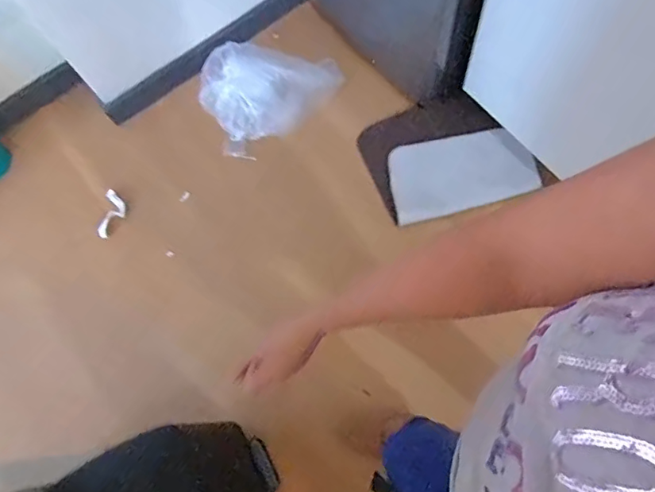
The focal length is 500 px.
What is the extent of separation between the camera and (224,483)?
1.105m

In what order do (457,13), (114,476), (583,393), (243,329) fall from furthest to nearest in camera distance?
(243,329) > (457,13) > (114,476) > (583,393)

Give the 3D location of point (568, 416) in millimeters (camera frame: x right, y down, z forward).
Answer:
(111, 78, 224)

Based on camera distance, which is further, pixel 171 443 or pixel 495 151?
pixel 495 151

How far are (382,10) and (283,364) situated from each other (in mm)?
1095

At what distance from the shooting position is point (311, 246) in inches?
53.35

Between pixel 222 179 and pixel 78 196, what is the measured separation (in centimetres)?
41.1

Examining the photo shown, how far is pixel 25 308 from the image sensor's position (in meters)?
1.304

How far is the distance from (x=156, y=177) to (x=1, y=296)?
1.647ft

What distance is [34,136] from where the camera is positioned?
4.902ft

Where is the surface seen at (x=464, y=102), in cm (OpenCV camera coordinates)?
(36.6, -38.0, 131.0)

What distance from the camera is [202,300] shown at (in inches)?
52.38

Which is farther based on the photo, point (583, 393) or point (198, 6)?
point (198, 6)

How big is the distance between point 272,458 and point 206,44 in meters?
1.205

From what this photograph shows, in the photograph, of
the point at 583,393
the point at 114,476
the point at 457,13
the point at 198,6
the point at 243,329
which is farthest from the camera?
the point at 198,6

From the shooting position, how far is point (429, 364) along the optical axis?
1.231m

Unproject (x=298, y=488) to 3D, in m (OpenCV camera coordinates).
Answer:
(-0.067, 0.559, 1.148)

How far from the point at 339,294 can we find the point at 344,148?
1.323 feet

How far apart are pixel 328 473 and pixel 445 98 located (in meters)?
0.996

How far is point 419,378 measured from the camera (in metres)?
1.226

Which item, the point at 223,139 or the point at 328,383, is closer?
the point at 328,383

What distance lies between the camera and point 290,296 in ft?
4.345

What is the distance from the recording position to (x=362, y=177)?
1.372m
